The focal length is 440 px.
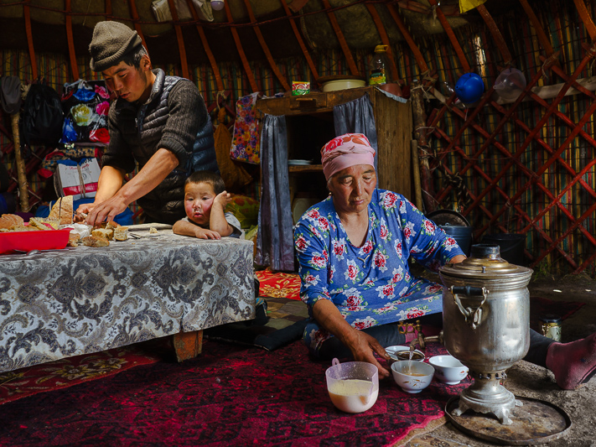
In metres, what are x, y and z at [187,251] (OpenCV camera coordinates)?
(-0.35, 0.09, 1.39)

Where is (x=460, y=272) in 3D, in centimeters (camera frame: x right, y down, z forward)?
(40, 12, 108)

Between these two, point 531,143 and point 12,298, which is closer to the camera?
point 12,298

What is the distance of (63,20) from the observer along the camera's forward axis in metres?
4.24

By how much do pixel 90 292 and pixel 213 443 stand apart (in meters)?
0.51

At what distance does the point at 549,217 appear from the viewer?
304cm

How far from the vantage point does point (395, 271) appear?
162 cm

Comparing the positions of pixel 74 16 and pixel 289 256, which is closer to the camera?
pixel 289 256

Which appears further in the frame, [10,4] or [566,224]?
[10,4]

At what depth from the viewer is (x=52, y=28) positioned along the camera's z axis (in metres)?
4.20

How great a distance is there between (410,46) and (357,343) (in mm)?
3057

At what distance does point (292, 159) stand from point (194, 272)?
91.0 inches

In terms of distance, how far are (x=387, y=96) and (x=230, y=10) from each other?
79.1 inches

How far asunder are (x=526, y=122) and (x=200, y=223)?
250 centimetres

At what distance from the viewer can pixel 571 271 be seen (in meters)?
2.93

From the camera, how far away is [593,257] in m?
2.78

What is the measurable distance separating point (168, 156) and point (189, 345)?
72 centimetres

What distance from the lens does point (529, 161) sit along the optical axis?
3125 millimetres

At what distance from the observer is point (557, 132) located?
2981mm

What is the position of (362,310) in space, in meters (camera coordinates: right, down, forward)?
(0.22, 0.30, 1.50)

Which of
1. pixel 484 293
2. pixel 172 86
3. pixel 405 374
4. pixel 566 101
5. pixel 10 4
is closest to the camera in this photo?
pixel 484 293

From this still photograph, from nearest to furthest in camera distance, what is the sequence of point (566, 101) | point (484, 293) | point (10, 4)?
point (484, 293) → point (566, 101) → point (10, 4)

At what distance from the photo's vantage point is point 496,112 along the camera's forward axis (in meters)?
3.24
